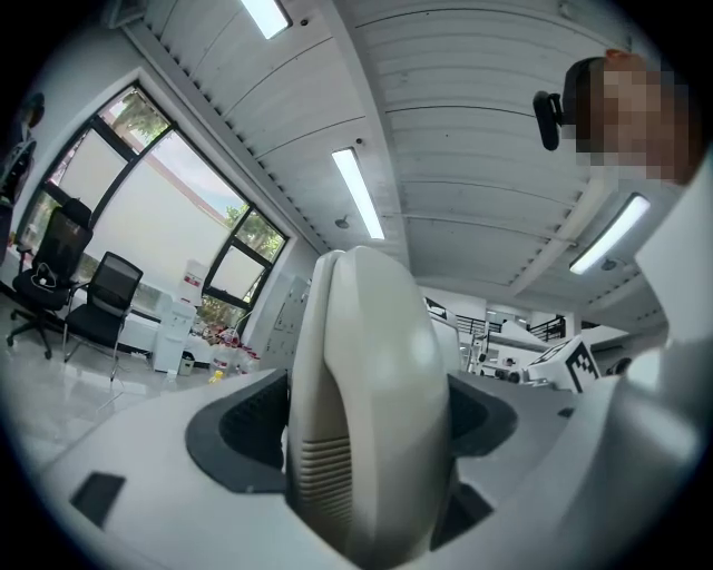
Q1. Which one is more in the foreground, pixel 276,215 or pixel 466,144?
A1. pixel 466,144

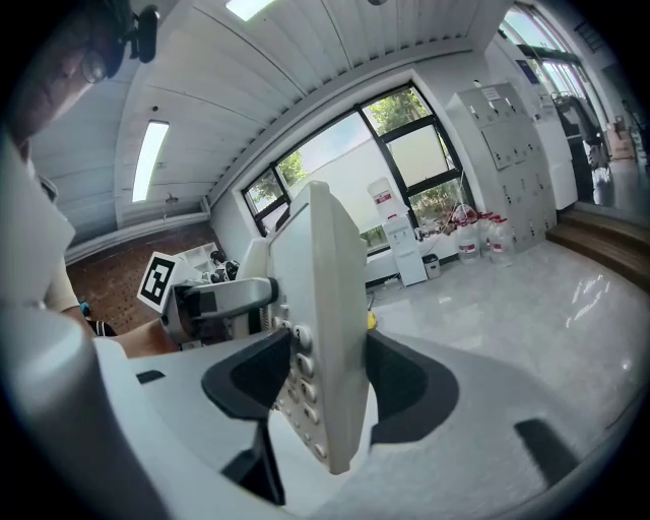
Q2. Which one is more in the foreground, pixel 434,228 or pixel 231,229?
A2. pixel 434,228

